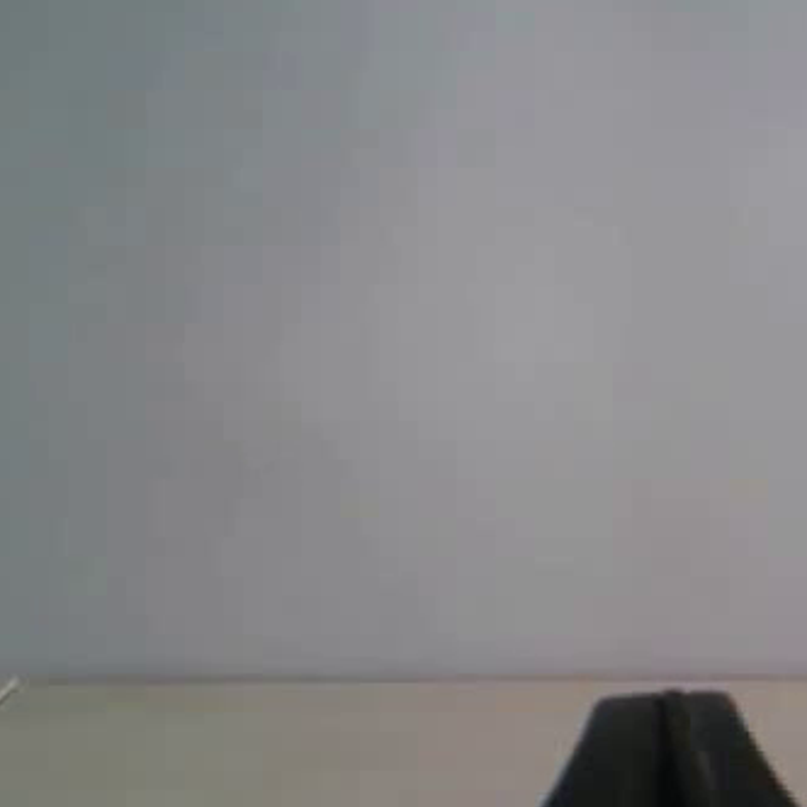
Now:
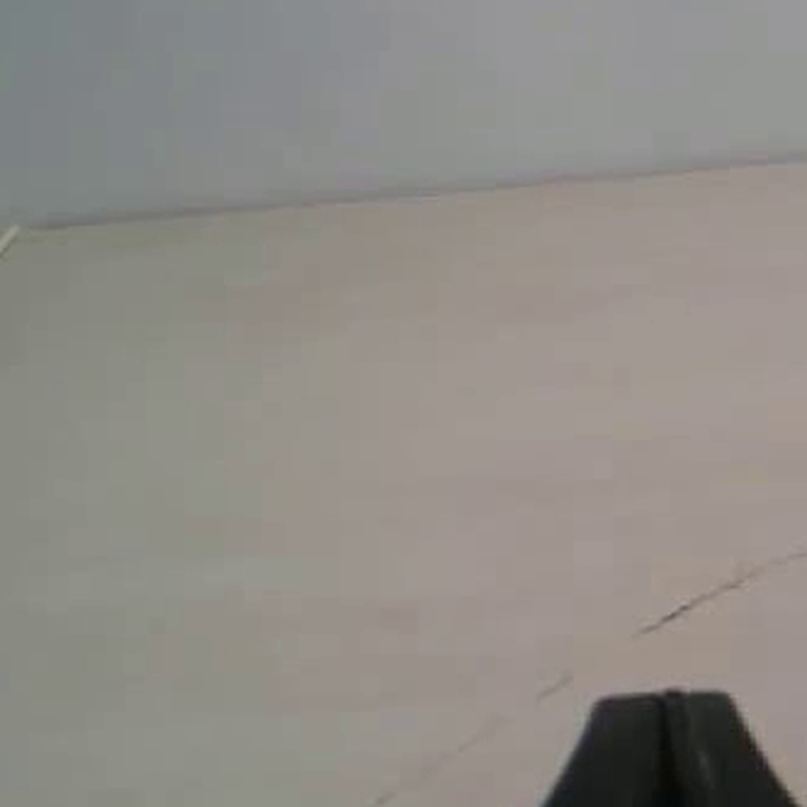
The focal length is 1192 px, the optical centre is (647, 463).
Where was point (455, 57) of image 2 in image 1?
[462, 564]
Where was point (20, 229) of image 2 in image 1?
[21, 681]
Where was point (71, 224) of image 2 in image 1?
[71, 680]
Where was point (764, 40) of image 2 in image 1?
[738, 575]
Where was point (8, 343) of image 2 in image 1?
out of view
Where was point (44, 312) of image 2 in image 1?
[28, 772]
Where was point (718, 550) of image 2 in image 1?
out of view
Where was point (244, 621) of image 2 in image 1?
out of view
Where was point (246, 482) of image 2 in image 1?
out of view
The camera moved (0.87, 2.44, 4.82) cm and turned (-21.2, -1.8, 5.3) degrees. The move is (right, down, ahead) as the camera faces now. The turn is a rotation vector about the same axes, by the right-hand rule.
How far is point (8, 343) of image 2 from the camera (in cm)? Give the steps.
Same point in image 1: out of view, so can't triangulate
Estimated depth ~ 58.1 cm
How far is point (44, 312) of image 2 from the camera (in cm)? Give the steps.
Same point in image 1: (28, 772)
Lens distortion: too large to triangulate
Estimated depth ~ 60.6 cm
